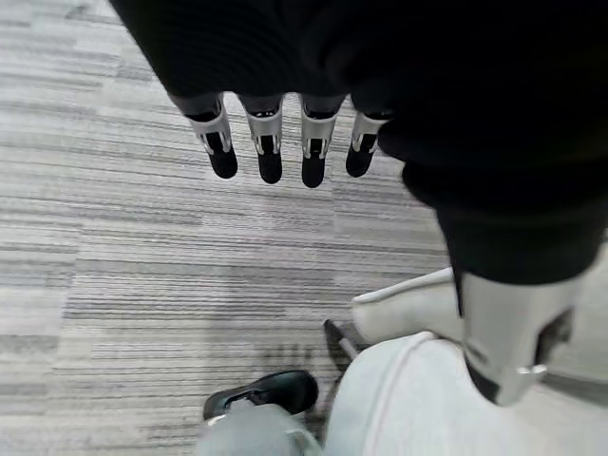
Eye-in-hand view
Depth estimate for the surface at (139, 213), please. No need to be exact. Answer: About 541 millimetres.
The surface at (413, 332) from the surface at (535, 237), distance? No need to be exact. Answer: About 277 millimetres.
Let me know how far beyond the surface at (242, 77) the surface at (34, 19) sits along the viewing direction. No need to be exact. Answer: About 548 millimetres.
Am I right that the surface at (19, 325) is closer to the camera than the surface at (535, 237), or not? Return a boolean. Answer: False
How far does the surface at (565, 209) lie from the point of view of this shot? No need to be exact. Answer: About 42 millimetres.
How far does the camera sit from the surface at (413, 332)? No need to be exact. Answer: About 299 millimetres.
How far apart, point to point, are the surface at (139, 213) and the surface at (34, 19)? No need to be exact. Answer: About 509 millimetres.
